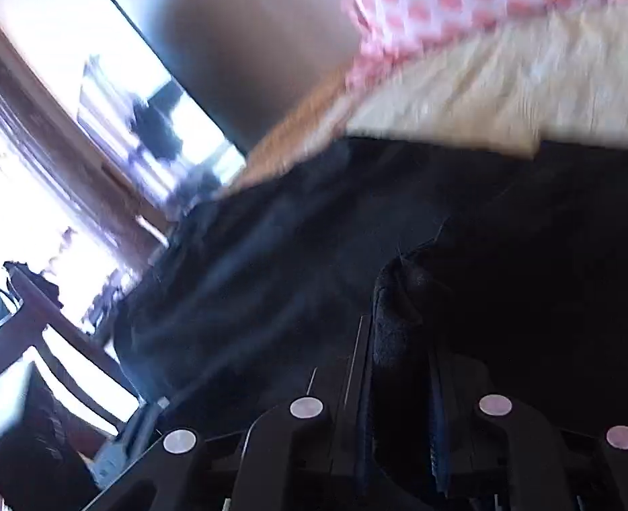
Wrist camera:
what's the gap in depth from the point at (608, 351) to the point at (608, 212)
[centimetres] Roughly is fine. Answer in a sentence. I'd say 2 cm.
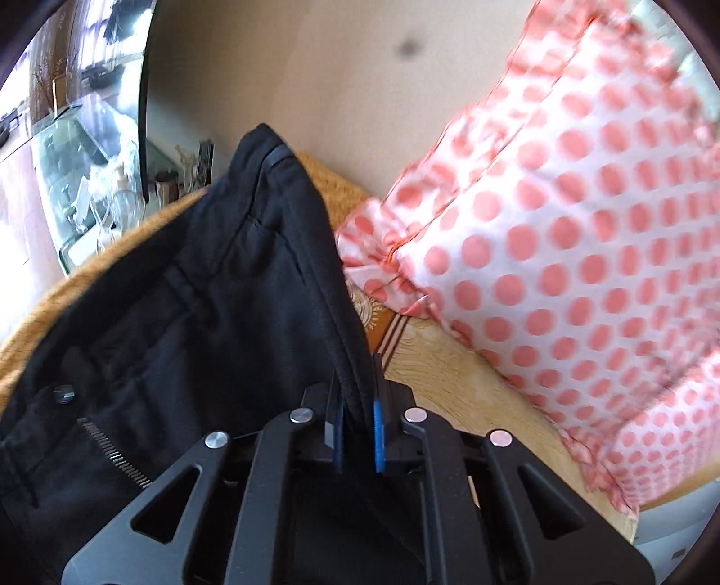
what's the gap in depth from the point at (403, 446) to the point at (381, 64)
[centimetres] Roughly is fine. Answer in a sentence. I'd say 18 cm.
